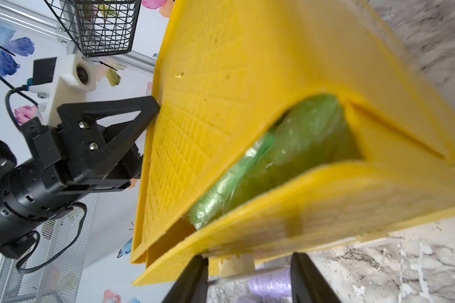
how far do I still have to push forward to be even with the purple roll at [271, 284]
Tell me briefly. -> 12.3 centimetres more.
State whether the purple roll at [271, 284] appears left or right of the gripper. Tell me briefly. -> Right, no doubt.
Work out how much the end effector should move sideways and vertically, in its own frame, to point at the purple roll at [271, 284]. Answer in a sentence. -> It's 3.6 centimetres right and 20.4 centimetres down in the gripper's frame.
